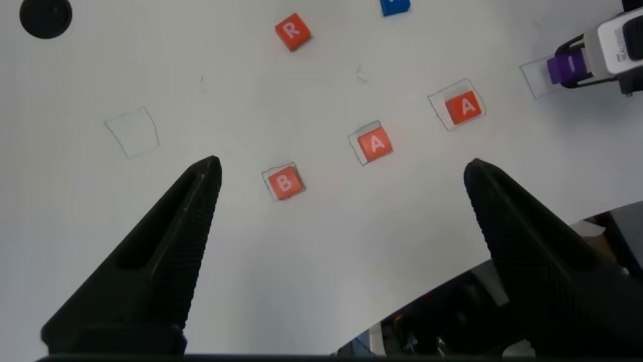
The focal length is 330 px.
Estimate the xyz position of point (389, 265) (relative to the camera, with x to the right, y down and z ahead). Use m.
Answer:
(0.086, 0.101, 0.379)

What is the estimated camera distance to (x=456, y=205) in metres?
0.385

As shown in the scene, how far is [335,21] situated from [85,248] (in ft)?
1.292

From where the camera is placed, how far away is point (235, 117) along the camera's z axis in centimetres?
38.0

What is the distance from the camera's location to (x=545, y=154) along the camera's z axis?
1.285 feet

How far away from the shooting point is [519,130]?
0.392 meters

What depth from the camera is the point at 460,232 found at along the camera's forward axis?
0.384m

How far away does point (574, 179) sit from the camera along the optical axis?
15.42 inches

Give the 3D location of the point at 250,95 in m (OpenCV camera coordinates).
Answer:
(-0.076, -0.100, 0.381)

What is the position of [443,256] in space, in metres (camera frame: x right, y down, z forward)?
(0.151, 0.091, 0.382)

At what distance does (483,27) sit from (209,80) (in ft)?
1.114

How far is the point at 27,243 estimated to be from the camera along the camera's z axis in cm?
36.7

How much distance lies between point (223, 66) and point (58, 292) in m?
0.319

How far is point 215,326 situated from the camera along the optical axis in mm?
369

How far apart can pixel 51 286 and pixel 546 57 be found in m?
0.646

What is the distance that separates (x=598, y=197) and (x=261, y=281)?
0.418m

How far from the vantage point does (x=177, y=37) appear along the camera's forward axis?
0.381 metres

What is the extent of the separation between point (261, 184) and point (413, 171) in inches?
7.06
